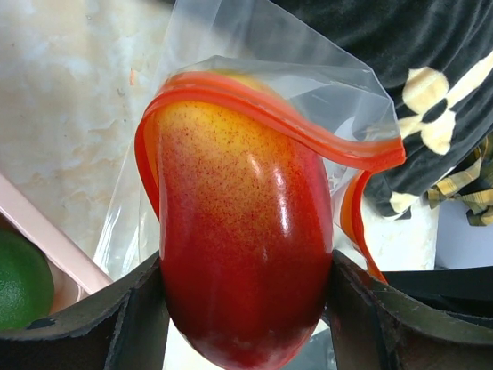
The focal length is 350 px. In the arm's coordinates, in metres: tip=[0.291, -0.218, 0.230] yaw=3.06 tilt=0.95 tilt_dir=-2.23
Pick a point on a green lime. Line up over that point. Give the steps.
Green lime: pixel (1, 280)
Going straight down, the gripper lands at: (113, 213)
Gap right in the image ~ -0.090 m
Gap up in the image ~ -0.031 m
Image right, in the arm's axes = (cos(yaw), sin(yaw)) = (cos(3.06), sin(3.06)) = (-0.997, 0.082)
Image up, in the arm's axes = (-sin(yaw), cos(yaw)) = (-0.082, -0.997)
Move = gap right * image right + gap up * image up = -0.090 * (-0.997, 0.082) + (-0.031) * (-0.082, -0.997) = (0.092, 0.024) m
Goal = tip + move = (0.291, -0.218) + (0.092, 0.024) = (0.383, -0.194) m
Distance to move = sqrt(0.092**2 + 0.024**2) = 0.095 m
Already lined up (within 0.02 m)? 0.095 >= 0.02, so no
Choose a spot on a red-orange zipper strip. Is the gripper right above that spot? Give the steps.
Red-orange zipper strip: pixel (262, 107)
Going straight down, the gripper lands at: (113, 213)
Gap right in the image ~ -0.025 m (as if seen from straight overhead; perspective puts the point's pixel right of the landing spot)
Gap up in the image ~ 0.054 m
Image right, in the arm's axes = (cos(yaw), sin(yaw)) = (cos(3.06), sin(3.06)) = (-0.997, 0.082)
Image up, in the arm's axes = (-sin(yaw), cos(yaw)) = (-0.082, -0.997)
Move = gap right * image right + gap up * image up = -0.025 * (-0.997, 0.082) + 0.054 * (-0.082, -0.997) = (0.020, -0.056) m
Goal = tip + move = (0.291, -0.218) + (0.020, -0.056) = (0.311, -0.274) m
Distance to move = sqrt(0.020**2 + (-0.056)**2) = 0.059 m
Lined up (within 0.02 m)? 0.059 >= 0.02, so no
